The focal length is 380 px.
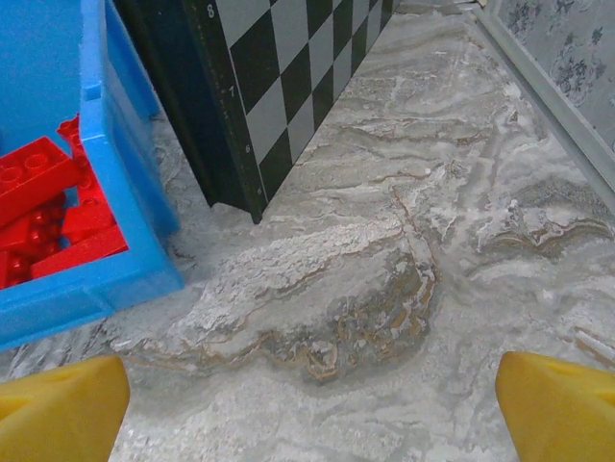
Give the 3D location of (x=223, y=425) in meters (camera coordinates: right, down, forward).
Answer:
(-0.045, 0.102, 0.196)

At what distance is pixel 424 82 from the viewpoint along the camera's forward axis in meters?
0.340

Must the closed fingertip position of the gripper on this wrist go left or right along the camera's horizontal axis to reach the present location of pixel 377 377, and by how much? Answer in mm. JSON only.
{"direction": "right", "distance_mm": 36}

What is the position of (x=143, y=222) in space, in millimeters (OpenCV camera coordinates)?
(-79, -4, 179)

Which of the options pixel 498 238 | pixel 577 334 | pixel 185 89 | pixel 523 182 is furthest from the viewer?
pixel 523 182

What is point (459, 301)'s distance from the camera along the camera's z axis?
0.738 feet

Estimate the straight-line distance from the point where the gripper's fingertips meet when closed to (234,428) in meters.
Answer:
0.129

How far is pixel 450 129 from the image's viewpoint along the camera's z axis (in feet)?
1.001

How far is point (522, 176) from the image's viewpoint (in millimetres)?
274

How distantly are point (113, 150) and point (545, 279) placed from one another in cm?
24.9

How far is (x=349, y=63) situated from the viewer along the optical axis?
1.086 ft

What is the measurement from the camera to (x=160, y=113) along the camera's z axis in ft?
1.109

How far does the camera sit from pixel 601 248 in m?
0.238

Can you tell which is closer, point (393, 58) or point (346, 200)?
point (346, 200)

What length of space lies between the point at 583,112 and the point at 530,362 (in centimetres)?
33.8

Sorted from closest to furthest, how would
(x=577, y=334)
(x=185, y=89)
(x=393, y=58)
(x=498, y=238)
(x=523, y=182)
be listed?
1. (x=185, y=89)
2. (x=577, y=334)
3. (x=498, y=238)
4. (x=523, y=182)
5. (x=393, y=58)

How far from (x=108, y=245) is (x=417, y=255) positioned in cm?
19.2

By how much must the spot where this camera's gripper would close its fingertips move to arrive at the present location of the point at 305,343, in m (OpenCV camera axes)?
(-0.003, 0.029, 0.124)

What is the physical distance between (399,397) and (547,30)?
1.296 feet

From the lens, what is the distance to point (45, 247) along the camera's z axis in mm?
240

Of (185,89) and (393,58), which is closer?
(185,89)

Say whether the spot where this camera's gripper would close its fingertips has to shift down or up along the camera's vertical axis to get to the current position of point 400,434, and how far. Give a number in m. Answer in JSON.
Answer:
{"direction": "down", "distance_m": 0.067}

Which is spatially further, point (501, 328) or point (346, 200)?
point (346, 200)

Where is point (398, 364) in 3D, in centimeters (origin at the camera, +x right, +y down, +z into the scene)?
(5.0, 7.4, 20.8)

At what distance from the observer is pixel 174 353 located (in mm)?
219

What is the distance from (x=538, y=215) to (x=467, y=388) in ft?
0.433

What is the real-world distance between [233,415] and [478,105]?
0.989 feet
